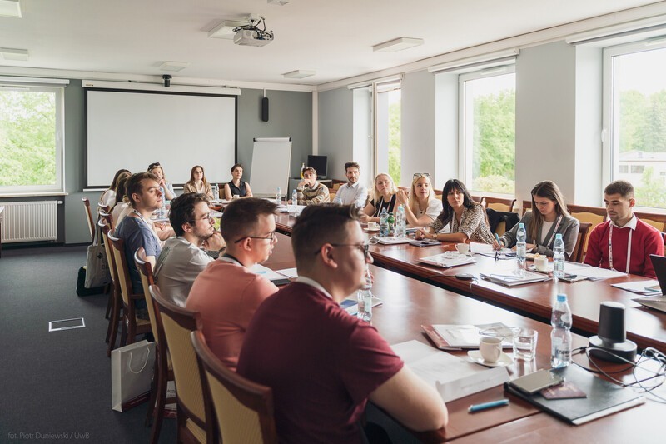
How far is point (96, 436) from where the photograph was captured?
2.62 meters

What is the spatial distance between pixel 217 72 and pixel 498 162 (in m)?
4.56

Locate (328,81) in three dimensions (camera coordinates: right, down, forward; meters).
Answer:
(-0.08, -2.52, 9.60)

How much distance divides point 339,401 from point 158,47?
6156mm

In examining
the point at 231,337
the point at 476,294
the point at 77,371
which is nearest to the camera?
the point at 231,337

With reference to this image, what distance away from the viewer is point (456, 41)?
6.14 m

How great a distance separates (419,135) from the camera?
763 centimetres

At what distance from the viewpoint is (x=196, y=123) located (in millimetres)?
9195

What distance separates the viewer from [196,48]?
654 centimetres

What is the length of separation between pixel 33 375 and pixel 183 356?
7.26 feet

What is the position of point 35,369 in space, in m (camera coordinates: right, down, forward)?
(-1.93, 0.95, 3.47)

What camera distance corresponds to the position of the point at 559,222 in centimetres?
381

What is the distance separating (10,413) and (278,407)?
7.68 ft

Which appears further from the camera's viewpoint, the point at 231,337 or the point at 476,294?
the point at 476,294

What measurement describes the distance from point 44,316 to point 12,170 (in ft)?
15.6

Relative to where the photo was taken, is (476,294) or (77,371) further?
(77,371)

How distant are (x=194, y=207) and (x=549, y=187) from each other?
249 centimetres

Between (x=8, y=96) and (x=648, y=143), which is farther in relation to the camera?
(x=8, y=96)

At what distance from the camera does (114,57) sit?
23.3 ft

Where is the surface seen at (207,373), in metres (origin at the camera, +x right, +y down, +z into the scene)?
(-0.31, 0.37, 1.31)

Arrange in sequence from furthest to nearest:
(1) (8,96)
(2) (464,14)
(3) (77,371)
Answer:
1. (1) (8,96)
2. (2) (464,14)
3. (3) (77,371)

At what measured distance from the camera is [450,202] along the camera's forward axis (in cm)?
440

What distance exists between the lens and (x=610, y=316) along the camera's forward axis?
1722 millimetres
